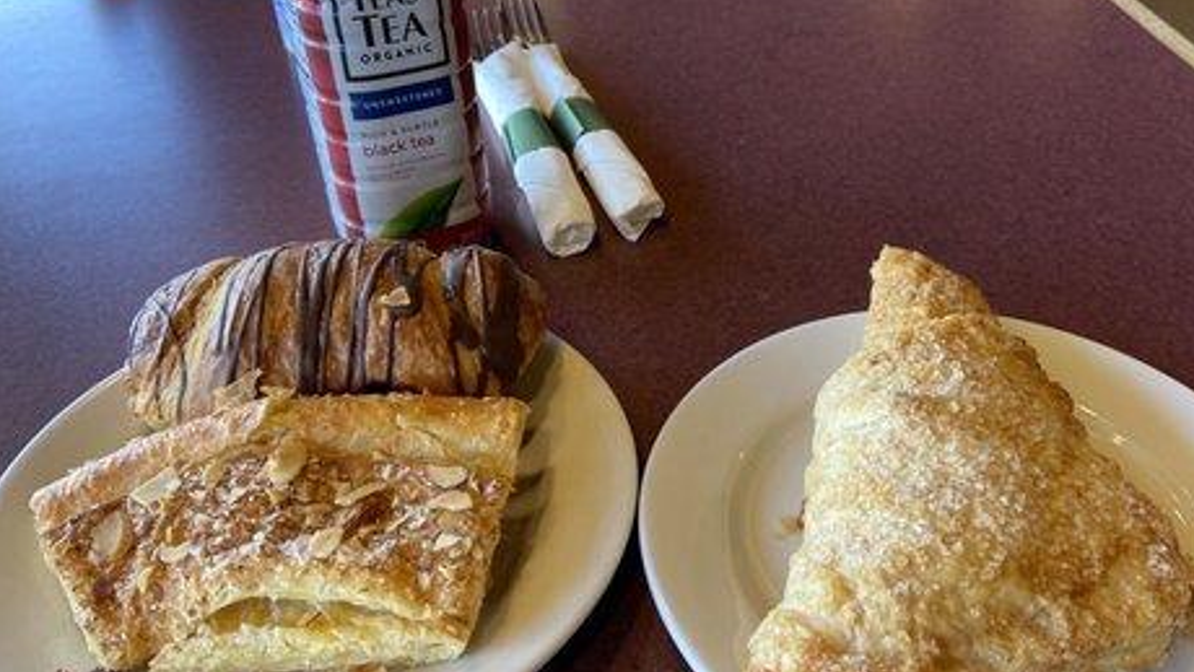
The scene depth at the red bottle label at pixel (377,58) is 0.493 meters.
From the bottle label at pixel (398,84) to the chocolate drizzled croissant at pixel (336,325) it is 0.088 meters.
The 3D distance between the wrapped utensil at pixel (585,125) and the red bottle label at pixel (377,58) comes to 0.141 meters.
Looking through the camera, the white paper napkin at pixel (536,151) is about 0.601 meters away.
Straight-line distance, the white paper napkin at pixel (536,151) to the surface at (445,496): 0.210 meters.
Looking at the bottle label at pixel (398,84) and the wrapped utensil at pixel (585,125), the one further back is the wrapped utensil.
